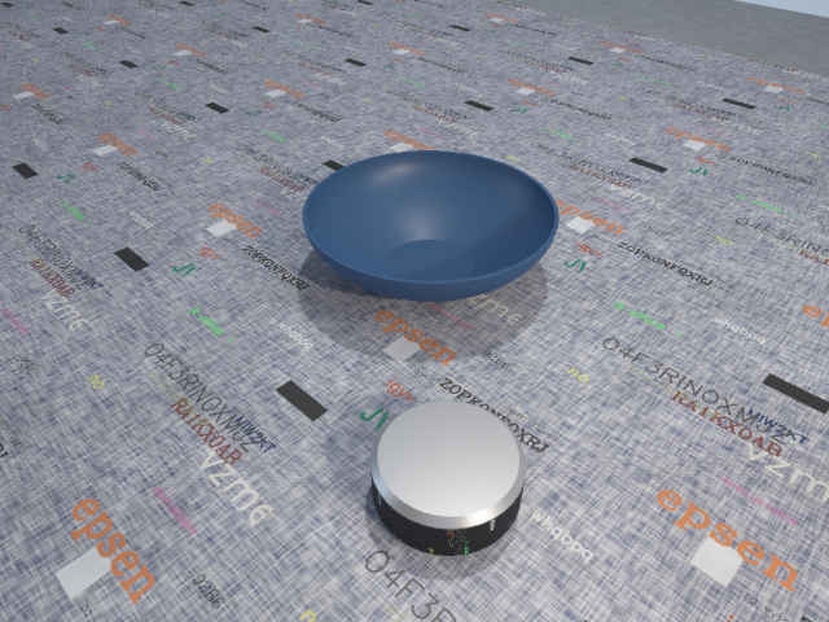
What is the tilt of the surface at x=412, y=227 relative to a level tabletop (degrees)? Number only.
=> 28
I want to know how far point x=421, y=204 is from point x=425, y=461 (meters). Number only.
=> 0.30
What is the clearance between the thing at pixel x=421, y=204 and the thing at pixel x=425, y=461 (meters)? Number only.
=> 0.08
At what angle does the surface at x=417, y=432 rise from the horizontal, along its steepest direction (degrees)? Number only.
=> 0
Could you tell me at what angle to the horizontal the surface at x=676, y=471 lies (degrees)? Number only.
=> 0
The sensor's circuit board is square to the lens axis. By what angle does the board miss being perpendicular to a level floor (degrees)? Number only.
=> 40
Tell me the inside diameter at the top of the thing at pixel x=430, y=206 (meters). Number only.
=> 0.19
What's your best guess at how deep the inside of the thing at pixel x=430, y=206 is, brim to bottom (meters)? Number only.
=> 0.06
